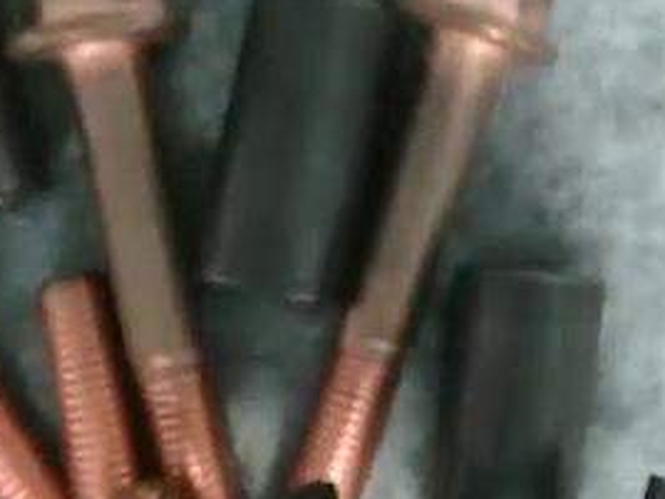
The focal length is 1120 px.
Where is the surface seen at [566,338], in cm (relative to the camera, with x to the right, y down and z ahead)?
(2.6, 1.0, 12.3)

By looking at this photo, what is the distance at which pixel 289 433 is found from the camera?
137 mm

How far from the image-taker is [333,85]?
0.400 ft

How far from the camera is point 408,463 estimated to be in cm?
13.5

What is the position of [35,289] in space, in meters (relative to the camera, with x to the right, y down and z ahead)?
(-0.035, 0.005, 0.138)

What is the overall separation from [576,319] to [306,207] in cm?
3.3

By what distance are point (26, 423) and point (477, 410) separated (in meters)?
0.06

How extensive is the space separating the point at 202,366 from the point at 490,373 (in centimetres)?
3.4

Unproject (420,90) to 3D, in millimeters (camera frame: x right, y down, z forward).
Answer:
(10, -17, 124)

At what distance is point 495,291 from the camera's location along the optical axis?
124mm

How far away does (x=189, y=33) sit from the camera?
136 millimetres

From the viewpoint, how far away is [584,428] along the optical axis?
4.98 inches

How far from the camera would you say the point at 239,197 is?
0.12 m

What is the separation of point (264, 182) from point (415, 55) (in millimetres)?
24

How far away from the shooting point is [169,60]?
13.6 centimetres

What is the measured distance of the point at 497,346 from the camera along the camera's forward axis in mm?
123

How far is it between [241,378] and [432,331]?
0.02 meters
